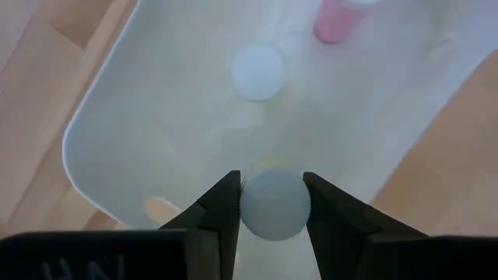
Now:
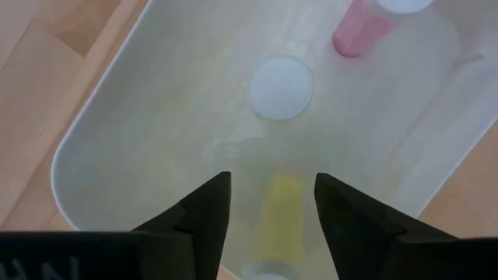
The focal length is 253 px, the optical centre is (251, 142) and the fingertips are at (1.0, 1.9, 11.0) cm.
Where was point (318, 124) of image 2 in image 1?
[301, 105]
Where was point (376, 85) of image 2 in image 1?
[353, 67]
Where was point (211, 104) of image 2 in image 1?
[202, 91]
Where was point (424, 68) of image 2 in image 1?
[398, 50]
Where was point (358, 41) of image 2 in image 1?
[334, 29]
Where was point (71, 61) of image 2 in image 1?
[72, 54]
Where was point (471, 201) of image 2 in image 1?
[435, 167]
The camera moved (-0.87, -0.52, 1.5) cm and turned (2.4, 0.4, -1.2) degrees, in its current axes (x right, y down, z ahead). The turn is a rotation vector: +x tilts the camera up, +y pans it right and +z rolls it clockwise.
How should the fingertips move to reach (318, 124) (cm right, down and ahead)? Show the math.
In image 1: (301, 105)
Lens distortion: small
With the camera's turn undone = (301, 105) rotated by (-2.4, -0.4, 1.2) degrees = (300, 117)
Disparity in x = 300 - 318 = -18 px
Pixels from centre = 300 - 251 = 49 px
Depth = (focal length * move right - pixels from centre * move ahead) / disparity = (253 * (-0.87) - 49 * 1.5) / (-18) = (-220.11 - 73.5) / (-18) = -293.61 / (-18) = 16.3 cm
Right of the camera = (x - centre x) * depth / focal length = (318 - 251) * 16.3 / 253 = 4.3 cm
Down from the camera = (y - centre y) * depth / focal length = (124 - 142) * 16.3 / 253 = -1.2 cm
Offset = (right, down, depth) - fingertips = (4.3, -1.2, 16.3) - (1.0, 1.9, 11.0) = (3.3, -3.1, 5.3) cm
Is that point where the fingertips would close? no
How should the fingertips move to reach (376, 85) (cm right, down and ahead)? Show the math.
In image 1: (353, 67)
Lens distortion: small
With the camera's turn undone = (353, 67) rotated by (-2.4, -0.4, 1.2) degrees = (351, 81)
Disparity in x = 351 - 376 = -25 px
Pixels from centre = 351 - 251 = 100 px
Depth = (focal length * move right - pixels from centre * move ahead) / disparity = (253 * (-0.87) - 100 * 1.5) / (-25) = (-220.11 - 150) / (-25) = -370.11 / (-25) = 14.8 cm
Right of the camera = (x - centre x) * depth / focal length = (376 - 251) * 14.8 / 253 = 7.3 cm
Down from the camera = (y - centre y) * depth / focal length = (85 - 142) * 14.8 / 253 = -3.3 cm
Offset = (right, down, depth) - fingertips = (7.3, -3.3, 14.8) - (1.0, 1.9, 11.0) = (6.3, -5.2, 3.8) cm
Is that point where the fingertips would close? no
